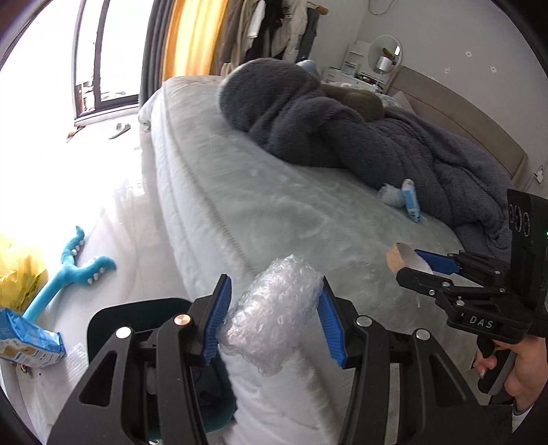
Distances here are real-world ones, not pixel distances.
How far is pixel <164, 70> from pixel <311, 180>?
My estimate is 168.8 centimetres.
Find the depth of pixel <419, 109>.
132.5 centimetres, roughly.
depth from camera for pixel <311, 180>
Its depth is about 32.1 centimetres.
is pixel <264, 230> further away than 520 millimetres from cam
Nope.
